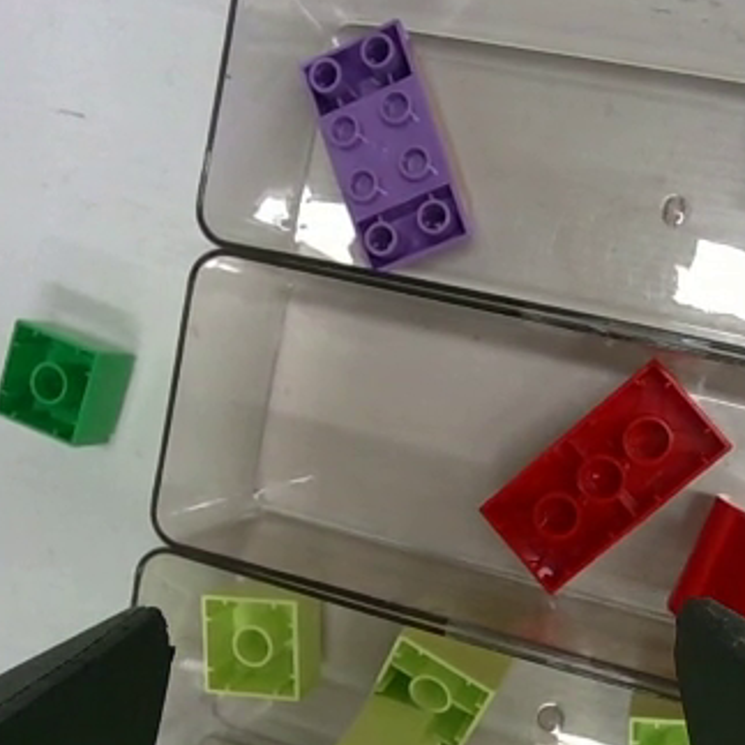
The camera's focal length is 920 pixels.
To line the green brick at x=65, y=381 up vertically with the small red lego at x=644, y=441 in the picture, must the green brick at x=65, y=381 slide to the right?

yes

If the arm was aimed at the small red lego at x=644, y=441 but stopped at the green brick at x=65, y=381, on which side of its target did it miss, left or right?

left

